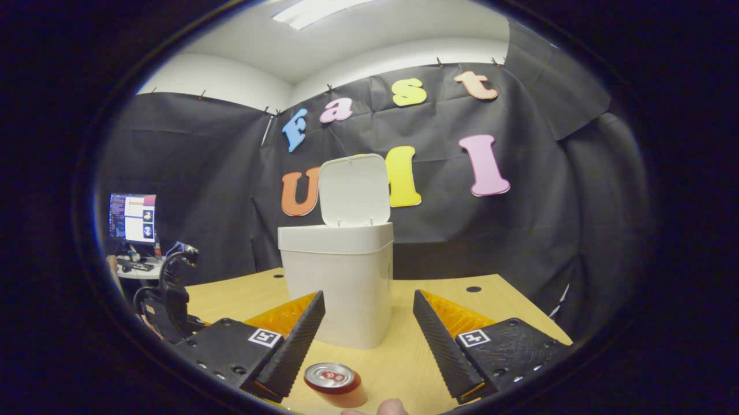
Q: Is the bin seen at (341, 282) more than 20cm from where the picture was taken?
(A) No
(B) Yes
A: B
Q: How much more distant than the surface at (380, 328) is the surface at (443, 165)?
(A) 22.5cm
(B) 7.4cm
(C) 12.9cm
(D) 39.2cm
A: D
Q: Depth reading at the surface at (291, 183)?
(A) 103.5cm
(B) 50.6cm
(C) 12.1cm
(D) 24.7cm
A: A
Q: Give me the range from the camera to the surface at (514, 208).
(A) 37.5cm
(B) 25.2cm
(C) 55.6cm
A: C
Q: How far does the surface at (440, 128) lie from the point of view of this shot?
(A) 35.2cm
(B) 71.6cm
(C) 145.8cm
(D) 17.3cm
A: B
